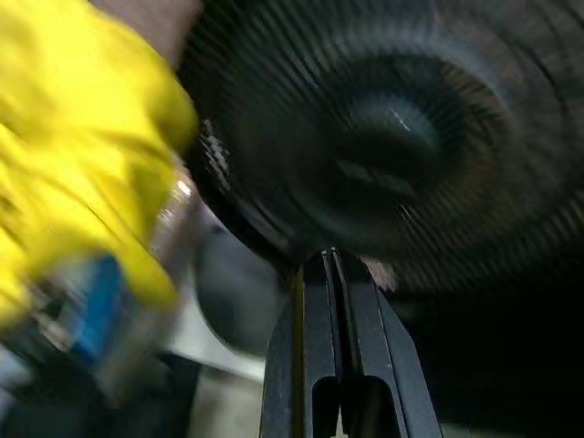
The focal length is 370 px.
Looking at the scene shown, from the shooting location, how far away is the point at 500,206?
0.298 meters

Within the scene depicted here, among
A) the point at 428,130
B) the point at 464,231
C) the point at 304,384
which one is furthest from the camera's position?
the point at 464,231

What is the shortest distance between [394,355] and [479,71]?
0.220 m

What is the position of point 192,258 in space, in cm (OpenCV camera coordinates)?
(-18.8, 8.7, 69.8)

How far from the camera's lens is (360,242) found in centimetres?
36.7

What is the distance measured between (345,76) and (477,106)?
9.1cm

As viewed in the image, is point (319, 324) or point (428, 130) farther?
point (428, 130)

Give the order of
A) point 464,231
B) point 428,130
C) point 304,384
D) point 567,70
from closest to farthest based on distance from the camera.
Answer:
point 304,384 < point 567,70 < point 428,130 < point 464,231

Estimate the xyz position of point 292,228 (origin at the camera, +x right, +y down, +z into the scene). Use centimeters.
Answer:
(0.0, 1.6, 38.0)

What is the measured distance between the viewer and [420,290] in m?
0.386

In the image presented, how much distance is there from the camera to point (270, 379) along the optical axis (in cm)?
6.8

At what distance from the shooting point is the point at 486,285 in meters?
0.354

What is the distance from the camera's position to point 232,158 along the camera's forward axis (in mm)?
341

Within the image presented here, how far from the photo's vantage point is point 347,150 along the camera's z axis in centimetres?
29.5

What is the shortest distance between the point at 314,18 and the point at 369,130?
3.39 inches

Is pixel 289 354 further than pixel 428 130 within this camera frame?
No

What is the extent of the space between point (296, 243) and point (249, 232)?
0.167 ft

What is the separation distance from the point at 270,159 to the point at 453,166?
0.494ft

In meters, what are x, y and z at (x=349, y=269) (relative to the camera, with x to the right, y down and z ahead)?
(0.014, 0.014, 0.090)

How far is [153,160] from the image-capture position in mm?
183

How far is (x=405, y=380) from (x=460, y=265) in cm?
31.9

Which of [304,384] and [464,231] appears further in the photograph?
[464,231]

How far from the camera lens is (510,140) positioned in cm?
25.7
